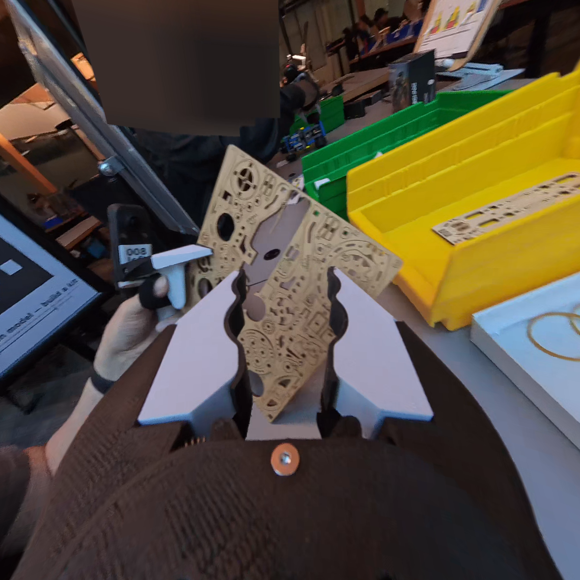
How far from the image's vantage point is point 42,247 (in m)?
0.433

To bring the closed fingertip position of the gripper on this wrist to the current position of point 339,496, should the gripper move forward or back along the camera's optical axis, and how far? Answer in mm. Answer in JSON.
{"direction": "back", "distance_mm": 108}

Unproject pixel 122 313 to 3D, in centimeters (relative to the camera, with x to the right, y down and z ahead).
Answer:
(-18.0, 2.6, 26.2)

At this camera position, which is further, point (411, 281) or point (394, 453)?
point (411, 281)

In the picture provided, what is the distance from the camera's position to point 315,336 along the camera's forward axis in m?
0.180

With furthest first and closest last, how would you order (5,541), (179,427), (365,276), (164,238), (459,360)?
(164,238), (5,541), (459,360), (365,276), (179,427)

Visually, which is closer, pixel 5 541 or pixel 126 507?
pixel 126 507

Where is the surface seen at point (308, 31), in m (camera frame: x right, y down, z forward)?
(0.366, -5.175, 4.867)

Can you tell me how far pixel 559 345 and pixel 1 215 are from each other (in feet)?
2.339

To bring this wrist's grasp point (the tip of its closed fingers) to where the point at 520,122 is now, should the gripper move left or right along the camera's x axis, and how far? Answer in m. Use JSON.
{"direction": "right", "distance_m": 0.276}

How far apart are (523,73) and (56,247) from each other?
3.348 m

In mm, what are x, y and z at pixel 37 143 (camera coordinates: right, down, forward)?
(-4483, -2613, 4327)

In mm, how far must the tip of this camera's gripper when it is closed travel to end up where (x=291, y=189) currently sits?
69

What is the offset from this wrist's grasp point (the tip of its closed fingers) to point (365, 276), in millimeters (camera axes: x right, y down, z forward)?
(50, 5, 2)

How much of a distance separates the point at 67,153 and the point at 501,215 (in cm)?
661.9

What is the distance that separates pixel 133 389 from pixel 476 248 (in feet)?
0.609

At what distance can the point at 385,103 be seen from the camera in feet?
3.384

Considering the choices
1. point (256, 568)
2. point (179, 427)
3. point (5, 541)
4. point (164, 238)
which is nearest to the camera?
point (256, 568)

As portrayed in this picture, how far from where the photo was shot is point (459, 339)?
0.685 ft

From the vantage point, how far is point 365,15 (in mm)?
3900

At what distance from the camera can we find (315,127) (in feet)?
2.950

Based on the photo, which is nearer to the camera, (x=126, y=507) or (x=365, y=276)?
(x=126, y=507)

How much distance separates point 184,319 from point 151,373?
25 mm

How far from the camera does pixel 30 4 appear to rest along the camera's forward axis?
313.6cm

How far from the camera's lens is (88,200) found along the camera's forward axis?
2.600 ft

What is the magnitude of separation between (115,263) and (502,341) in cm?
41.4

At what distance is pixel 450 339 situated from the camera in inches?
8.34
